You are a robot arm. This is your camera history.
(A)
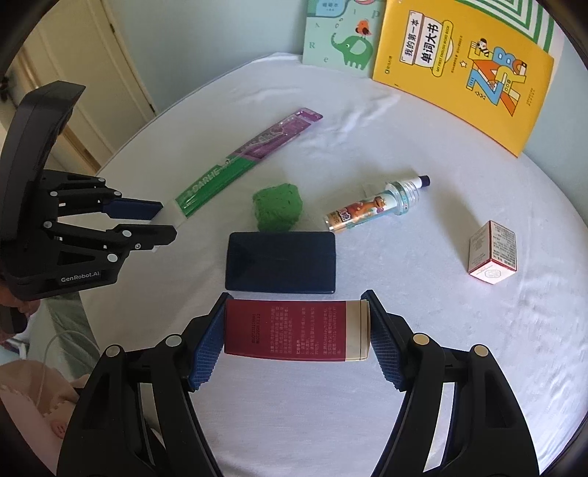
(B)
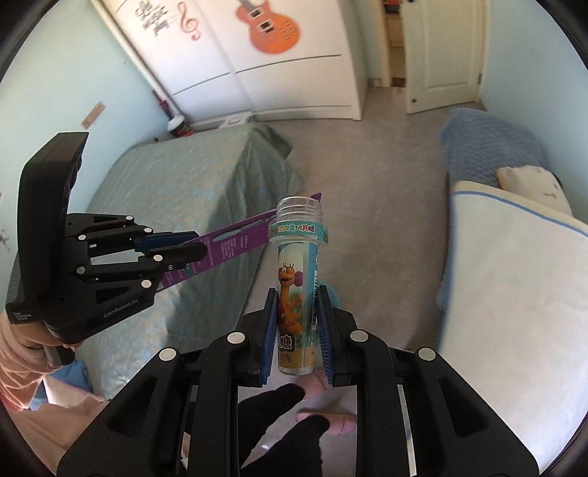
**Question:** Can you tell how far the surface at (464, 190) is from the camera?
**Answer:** 20.4 cm.

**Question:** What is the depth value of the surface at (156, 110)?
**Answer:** 159.6 cm.

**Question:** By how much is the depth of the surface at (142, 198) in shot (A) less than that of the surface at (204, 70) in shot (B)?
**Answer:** 98.5 cm.

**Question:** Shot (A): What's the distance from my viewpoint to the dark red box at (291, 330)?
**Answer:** 9.3 cm.

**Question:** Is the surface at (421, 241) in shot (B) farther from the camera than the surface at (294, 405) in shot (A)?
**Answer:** Yes.

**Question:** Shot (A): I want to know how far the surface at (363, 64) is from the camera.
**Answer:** 34.1 cm.

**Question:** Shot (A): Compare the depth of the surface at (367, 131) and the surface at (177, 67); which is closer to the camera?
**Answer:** The surface at (367, 131).

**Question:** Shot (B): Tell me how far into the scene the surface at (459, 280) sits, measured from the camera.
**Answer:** 17.2 cm.

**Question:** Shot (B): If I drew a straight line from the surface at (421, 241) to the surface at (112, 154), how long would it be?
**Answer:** 233.5 cm.

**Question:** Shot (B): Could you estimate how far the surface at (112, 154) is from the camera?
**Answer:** 137.0 cm.

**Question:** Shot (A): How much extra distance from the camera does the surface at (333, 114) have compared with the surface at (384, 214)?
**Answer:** 9.7 cm.

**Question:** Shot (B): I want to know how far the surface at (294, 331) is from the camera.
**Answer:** 10.8 cm.

